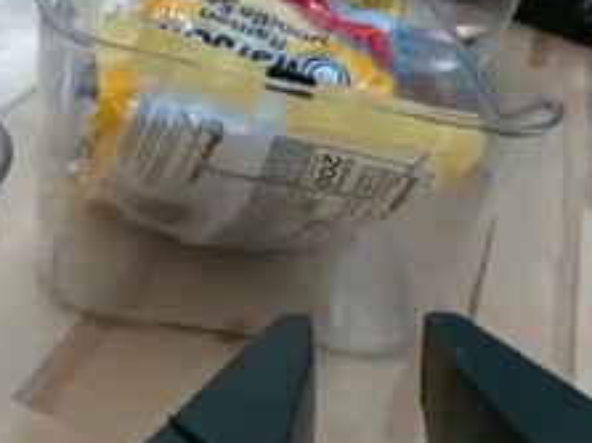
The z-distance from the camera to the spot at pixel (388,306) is 345 millimeters.
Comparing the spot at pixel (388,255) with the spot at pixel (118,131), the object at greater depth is the spot at pixel (388,255).
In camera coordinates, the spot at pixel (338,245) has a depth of 338 millimeters.
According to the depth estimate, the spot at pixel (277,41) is 346 millimeters from the camera.
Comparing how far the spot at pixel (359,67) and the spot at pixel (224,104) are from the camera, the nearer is the spot at pixel (224,104).
